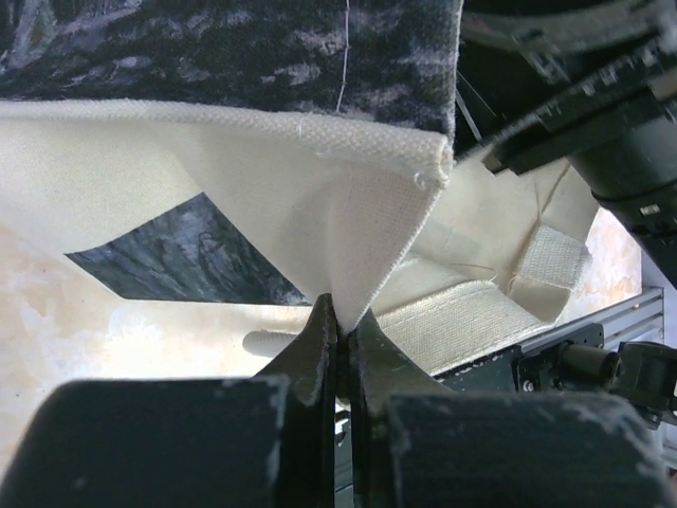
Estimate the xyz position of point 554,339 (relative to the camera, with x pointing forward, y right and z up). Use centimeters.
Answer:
(53.6, 27.5, -11.0)

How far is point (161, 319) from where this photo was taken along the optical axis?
291mm

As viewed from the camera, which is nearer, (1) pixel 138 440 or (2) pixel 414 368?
(1) pixel 138 440

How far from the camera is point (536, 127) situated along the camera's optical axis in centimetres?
16.5

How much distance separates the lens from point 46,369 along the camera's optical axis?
25.6 cm

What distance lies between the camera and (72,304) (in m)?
0.26

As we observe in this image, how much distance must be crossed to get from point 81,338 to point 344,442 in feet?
0.78

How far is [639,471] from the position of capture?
0.03 m

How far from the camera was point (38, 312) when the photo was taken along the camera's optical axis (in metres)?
0.25

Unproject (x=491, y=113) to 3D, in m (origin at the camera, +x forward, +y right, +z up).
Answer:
(0.171, 0.061, 0.058)

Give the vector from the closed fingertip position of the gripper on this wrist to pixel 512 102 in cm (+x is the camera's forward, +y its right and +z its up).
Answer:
(1.1, 6.5, 7.9)

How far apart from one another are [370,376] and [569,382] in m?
0.53

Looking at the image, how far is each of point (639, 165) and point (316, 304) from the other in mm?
140

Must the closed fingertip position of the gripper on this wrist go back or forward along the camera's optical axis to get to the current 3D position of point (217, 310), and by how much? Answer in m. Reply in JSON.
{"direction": "forward", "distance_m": 0.162}

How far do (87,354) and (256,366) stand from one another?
119mm

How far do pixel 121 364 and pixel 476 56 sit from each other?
280mm

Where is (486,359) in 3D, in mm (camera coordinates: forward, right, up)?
(471, 163, -120)

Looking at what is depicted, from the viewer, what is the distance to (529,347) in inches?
20.14

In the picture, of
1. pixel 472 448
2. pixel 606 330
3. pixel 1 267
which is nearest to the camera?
pixel 472 448

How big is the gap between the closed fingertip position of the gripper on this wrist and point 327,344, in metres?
0.05

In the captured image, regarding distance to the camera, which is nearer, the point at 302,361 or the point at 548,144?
the point at 302,361

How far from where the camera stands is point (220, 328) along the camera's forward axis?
12.33 inches

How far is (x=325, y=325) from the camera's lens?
11.6cm

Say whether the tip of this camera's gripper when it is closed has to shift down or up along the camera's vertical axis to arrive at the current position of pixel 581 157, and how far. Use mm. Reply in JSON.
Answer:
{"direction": "up", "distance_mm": 61}

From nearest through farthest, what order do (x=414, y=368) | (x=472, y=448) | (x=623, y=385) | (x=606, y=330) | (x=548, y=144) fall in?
(x=472, y=448)
(x=414, y=368)
(x=548, y=144)
(x=623, y=385)
(x=606, y=330)

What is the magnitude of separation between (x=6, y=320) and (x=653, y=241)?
0.35 meters

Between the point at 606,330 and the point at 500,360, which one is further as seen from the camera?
the point at 606,330
